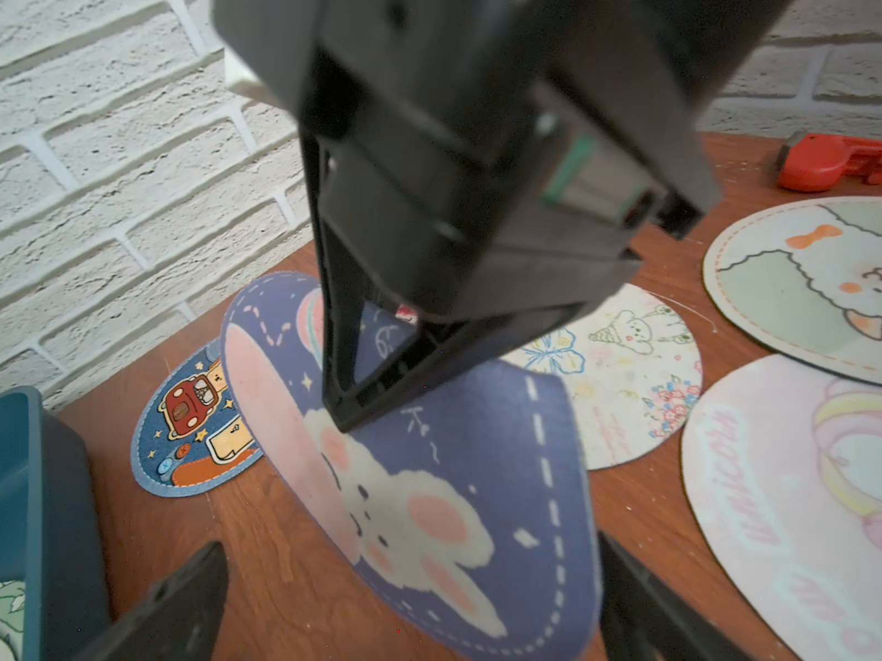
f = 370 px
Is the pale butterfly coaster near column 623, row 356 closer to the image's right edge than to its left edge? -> yes
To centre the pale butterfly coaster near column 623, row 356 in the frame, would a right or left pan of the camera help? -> right
